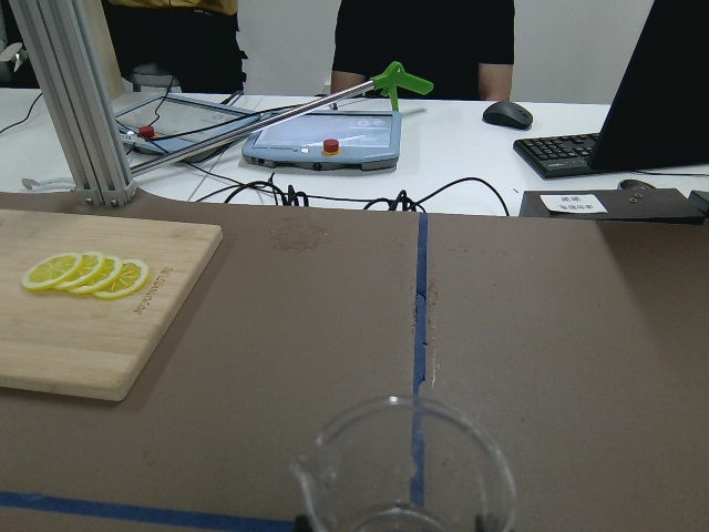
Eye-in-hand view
Say the depth of the spot at pixel (584, 400).
(A) 41.3 centimeters
(B) 64.6 centimeters
(C) 16.9 centimeters
(D) 26.4 centimeters
(A)
From the viewpoint of this shot, is the spot at pixel (143, 104) under 60 centimeters away?
(A) No
(B) Yes
(A)
How far is the spot at pixel (71, 280) from me, looking through this camera?
(A) 7.4 centimeters
(B) 26.3 centimeters
(C) 14.0 centimeters
(D) 49.4 centimeters
(D)
the depth at the spot at pixel (561, 449)?
(A) 13.0 centimeters
(B) 22.2 centimeters
(C) 37.8 centimeters
(D) 64.5 centimeters
(C)
What is the true 3D distance from the spot at pixel (71, 280) to the spot at pixel (413, 174)?
(A) 117.2 centimeters
(B) 61.2 centimeters
(B)
Please identify which of the spot at pixel (283, 237) and the spot at pixel (413, 174) is nearest the camera.
(A) the spot at pixel (283, 237)
(B) the spot at pixel (413, 174)
(A)
Estimate the camera's range to the spot at pixel (609, 224).
(A) 208.1 centimeters
(B) 61.7 centimeters
(C) 113.3 centimeters
(B)
